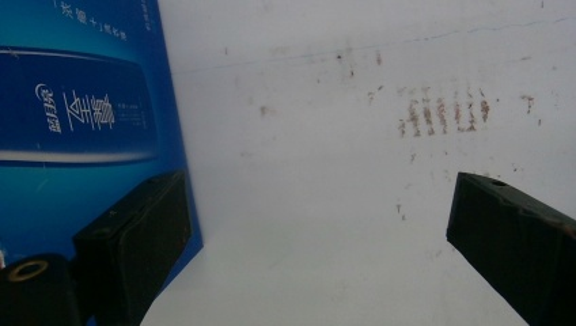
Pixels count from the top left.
1. How much distance separates the camera from the box wall seen at column 82, row 116? Tell me briefly.
It's roughly 14.9 centimetres from the lens.
2. camera to the point at column 438, row 228 distance pls
Tell me briefly.
The depth is 25.7 centimetres.
3. Quick one: depth of the point at column 477, row 61? Tell me briefly.
Maybe 23.2 centimetres.
4. The point at column 371, row 29 and the box wall seen at column 82, row 116: distance? Tell me briefly.
Around 20.9 centimetres, point to point.
5. Not the pixel distance, the real one: how far is the point at column 519, row 118 from the point at column 98, row 82? Tell me briefly.
Around 30.2 centimetres, point to point.
6. Pick the farther one: the point at column 230, row 313 or the point at column 371, row 29. Tell me briefly.
The farther one is the point at column 230, row 313.
